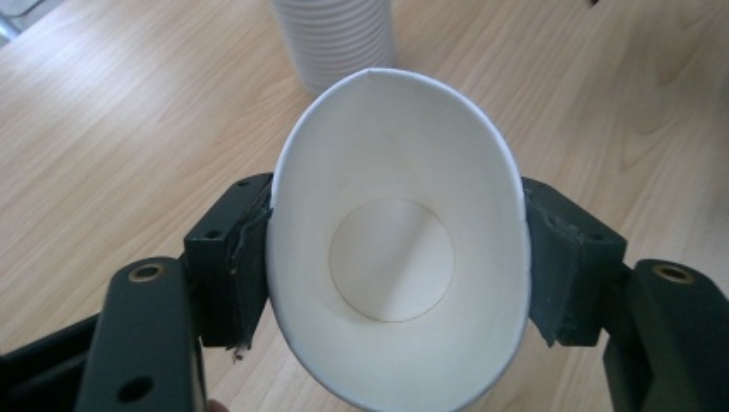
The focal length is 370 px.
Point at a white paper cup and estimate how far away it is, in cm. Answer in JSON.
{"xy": [398, 246], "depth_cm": 14.0}
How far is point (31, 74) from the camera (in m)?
0.319
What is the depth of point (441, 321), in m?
0.116
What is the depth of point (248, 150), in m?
0.253
